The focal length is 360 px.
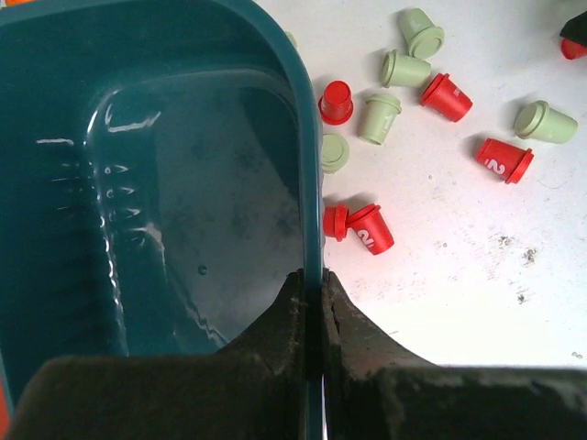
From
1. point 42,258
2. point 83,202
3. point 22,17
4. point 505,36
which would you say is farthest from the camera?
point 505,36

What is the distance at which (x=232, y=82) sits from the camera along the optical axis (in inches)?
7.83

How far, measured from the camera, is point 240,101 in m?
0.20

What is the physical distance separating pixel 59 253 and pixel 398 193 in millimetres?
289

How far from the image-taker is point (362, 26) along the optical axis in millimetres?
383

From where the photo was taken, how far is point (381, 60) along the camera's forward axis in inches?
14.79

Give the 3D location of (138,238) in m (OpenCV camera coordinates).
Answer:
(-0.104, 0.011, 0.239)

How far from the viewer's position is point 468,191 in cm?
35.1

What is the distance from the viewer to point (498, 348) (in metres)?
0.33

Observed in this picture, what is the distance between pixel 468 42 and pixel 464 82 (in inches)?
1.75

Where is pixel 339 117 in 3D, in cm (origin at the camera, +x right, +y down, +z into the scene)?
(4.5, -10.4, 35.8)

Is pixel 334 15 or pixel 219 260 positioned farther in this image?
pixel 334 15

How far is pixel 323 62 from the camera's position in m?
0.38

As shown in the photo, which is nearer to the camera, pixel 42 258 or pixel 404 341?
pixel 42 258

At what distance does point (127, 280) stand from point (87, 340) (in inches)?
1.72

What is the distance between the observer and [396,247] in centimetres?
35.2

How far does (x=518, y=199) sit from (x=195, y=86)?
1.027 ft

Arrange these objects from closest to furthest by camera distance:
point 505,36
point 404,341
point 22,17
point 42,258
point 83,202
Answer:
point 22,17 → point 42,258 → point 83,202 → point 404,341 → point 505,36

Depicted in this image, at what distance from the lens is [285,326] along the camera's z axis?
85 millimetres

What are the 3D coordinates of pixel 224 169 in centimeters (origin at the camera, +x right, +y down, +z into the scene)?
(-4.1, -3.1, 21.2)

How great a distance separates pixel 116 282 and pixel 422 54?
34.9 centimetres

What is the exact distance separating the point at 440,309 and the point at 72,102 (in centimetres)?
33.9

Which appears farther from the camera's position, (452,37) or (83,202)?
(452,37)
